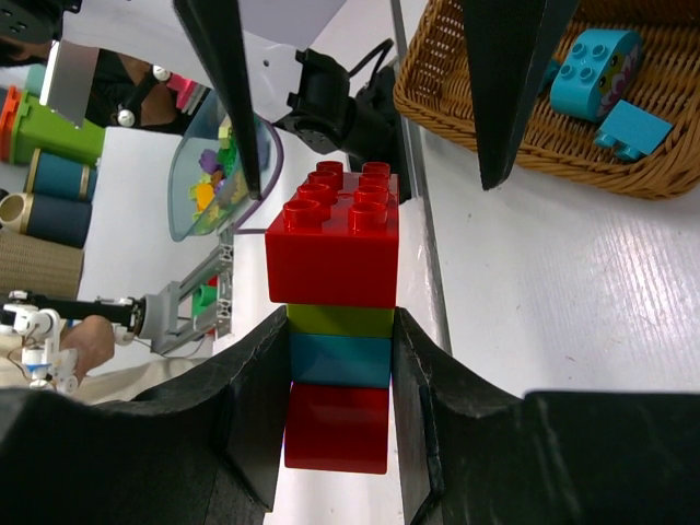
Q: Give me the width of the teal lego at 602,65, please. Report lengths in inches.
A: 1.9 inches.
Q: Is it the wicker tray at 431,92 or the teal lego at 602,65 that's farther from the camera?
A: The wicker tray.
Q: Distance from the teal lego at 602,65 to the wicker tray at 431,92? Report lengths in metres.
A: 0.193 metres.
